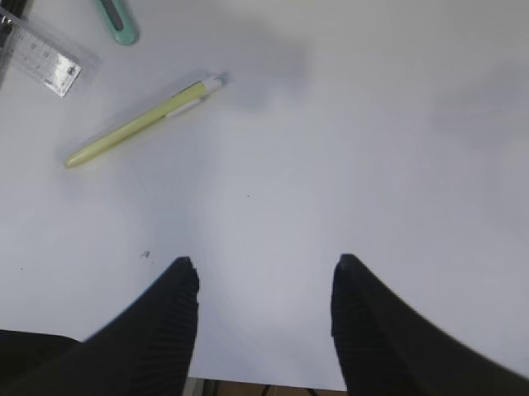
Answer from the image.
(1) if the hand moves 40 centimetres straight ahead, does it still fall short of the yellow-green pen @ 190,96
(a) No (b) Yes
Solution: a
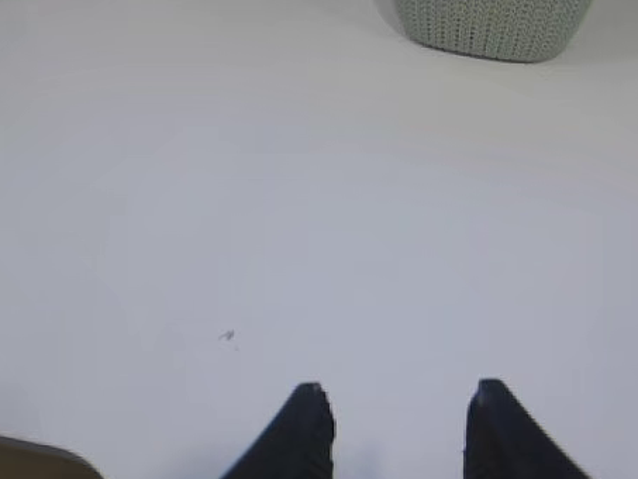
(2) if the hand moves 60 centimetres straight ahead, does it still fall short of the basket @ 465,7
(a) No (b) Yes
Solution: a
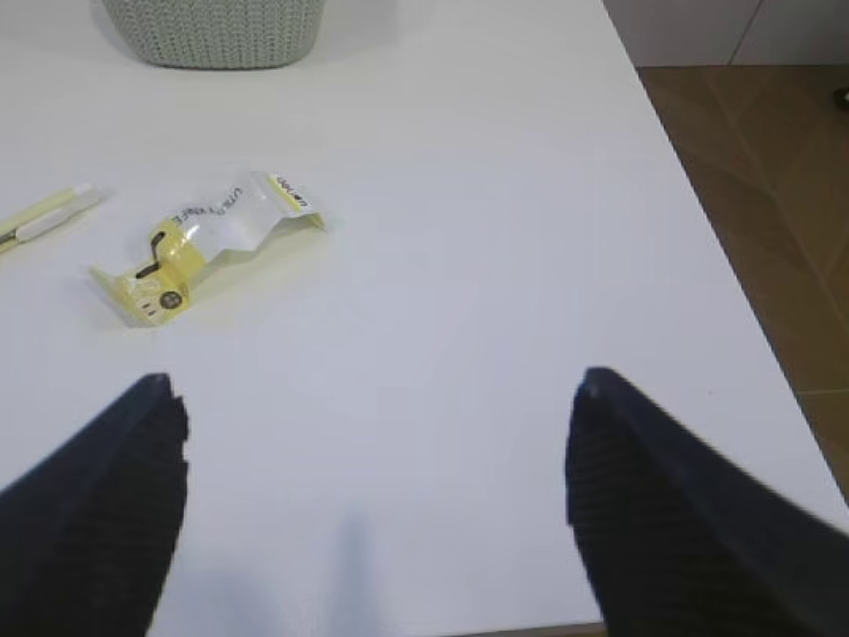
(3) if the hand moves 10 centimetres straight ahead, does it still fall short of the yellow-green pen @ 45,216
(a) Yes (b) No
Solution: a
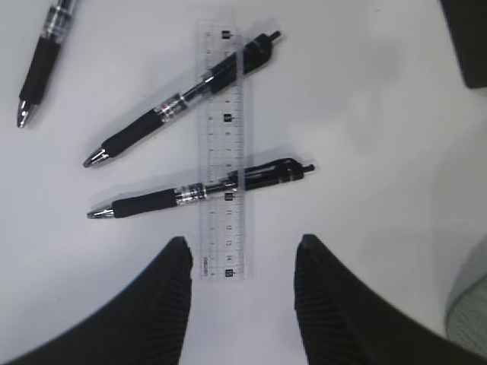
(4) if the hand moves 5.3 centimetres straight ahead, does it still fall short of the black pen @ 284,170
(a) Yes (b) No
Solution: a
